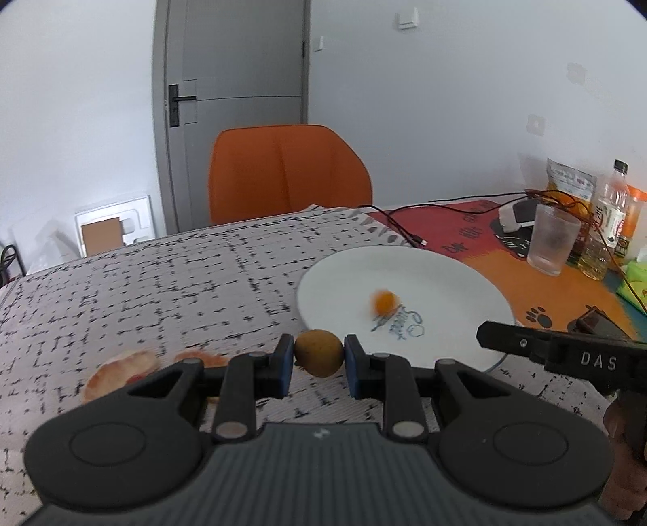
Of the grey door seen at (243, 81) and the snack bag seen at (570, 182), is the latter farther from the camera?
no
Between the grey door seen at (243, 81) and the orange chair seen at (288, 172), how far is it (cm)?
~101.2 centimetres
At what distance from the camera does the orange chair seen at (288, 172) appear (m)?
~0.798 metres
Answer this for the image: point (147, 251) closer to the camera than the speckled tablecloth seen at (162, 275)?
no
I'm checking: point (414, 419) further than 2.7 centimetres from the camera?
yes
